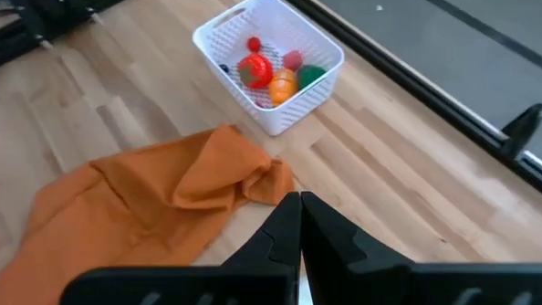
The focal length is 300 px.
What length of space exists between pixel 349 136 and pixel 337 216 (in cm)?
37.4

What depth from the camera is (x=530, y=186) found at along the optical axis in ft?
1.267

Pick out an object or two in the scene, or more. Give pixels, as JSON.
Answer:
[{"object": "tub", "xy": [269, 58]}]

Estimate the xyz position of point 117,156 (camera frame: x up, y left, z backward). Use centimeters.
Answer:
(-0.6, 21.6, -42.1)

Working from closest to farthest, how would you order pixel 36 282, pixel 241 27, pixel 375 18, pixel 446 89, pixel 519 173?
pixel 36 282
pixel 519 173
pixel 241 27
pixel 446 89
pixel 375 18

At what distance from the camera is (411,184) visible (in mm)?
402

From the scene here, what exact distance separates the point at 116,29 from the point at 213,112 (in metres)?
0.295

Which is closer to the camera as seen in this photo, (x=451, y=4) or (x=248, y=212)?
(x=248, y=212)

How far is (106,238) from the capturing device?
0.387 metres

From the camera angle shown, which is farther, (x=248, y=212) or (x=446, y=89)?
(x=446, y=89)

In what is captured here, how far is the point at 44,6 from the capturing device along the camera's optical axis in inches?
21.77

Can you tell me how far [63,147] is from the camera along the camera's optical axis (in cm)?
47.5

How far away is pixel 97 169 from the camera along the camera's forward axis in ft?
1.402

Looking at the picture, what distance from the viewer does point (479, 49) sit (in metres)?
1.563

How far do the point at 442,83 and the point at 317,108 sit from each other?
131.9 centimetres

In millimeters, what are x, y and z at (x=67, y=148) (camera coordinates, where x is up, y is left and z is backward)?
(7, 323, -473)

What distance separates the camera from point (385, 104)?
1.508ft

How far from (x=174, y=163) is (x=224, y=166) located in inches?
3.40
